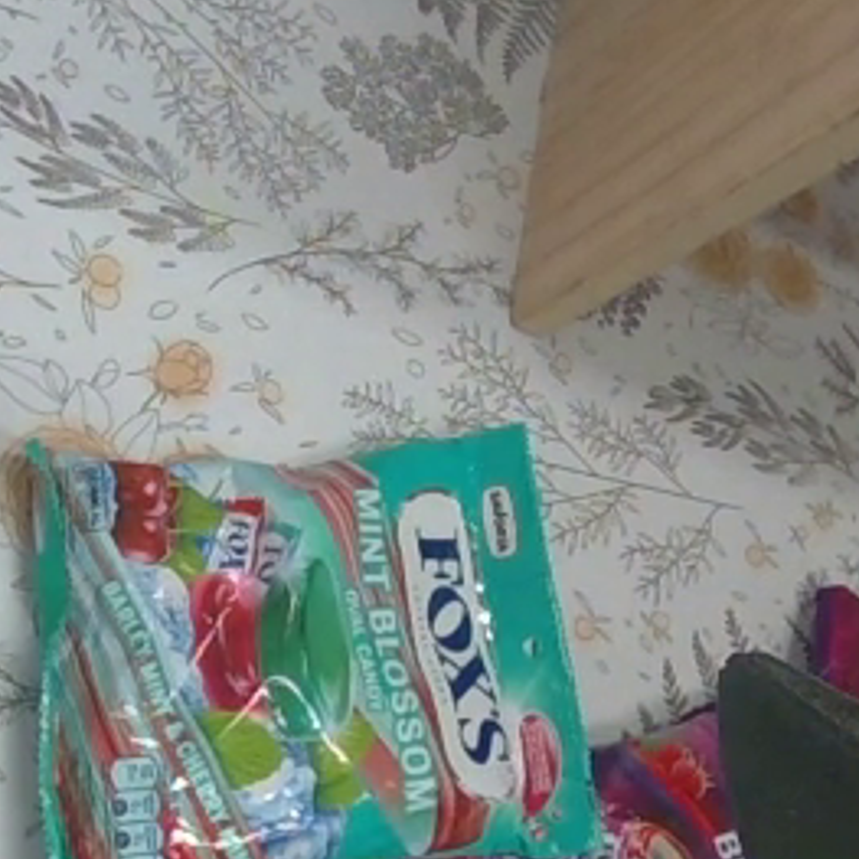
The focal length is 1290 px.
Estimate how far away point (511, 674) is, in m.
0.404
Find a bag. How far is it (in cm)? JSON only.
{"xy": [302, 677], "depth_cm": 35.8}
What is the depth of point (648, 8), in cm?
43.4
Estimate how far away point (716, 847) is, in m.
0.410
